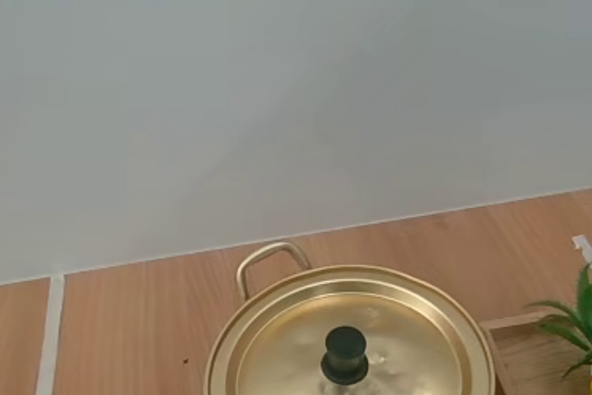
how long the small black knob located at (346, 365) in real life 3.4 centimetres.
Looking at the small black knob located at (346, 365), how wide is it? 2.2 centimetres.
